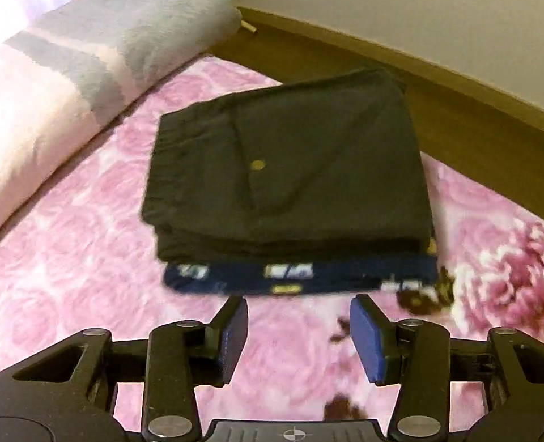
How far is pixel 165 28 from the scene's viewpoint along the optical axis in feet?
2.22

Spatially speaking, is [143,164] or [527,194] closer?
[143,164]

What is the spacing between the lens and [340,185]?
0.39 metres

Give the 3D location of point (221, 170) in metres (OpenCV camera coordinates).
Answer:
(-0.052, -0.051, 0.422)

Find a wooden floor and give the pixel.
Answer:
[527,153]

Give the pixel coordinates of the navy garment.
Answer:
(296, 279)

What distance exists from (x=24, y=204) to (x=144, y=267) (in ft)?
0.96

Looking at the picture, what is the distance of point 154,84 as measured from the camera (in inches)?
28.35

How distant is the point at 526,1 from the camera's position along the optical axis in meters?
0.99

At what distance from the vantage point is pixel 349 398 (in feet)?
1.15

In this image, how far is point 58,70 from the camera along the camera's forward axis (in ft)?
2.21

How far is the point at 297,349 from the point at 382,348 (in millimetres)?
318

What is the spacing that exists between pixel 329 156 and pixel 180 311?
227mm

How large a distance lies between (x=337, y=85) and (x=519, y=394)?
45.5 cm

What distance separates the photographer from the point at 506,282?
15.02 inches

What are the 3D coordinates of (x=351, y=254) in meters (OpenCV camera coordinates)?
(0.073, 0.031, 0.380)

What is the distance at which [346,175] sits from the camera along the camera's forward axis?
39.7 centimetres

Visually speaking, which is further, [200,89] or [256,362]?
[200,89]

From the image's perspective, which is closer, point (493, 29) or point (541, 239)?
point (541, 239)
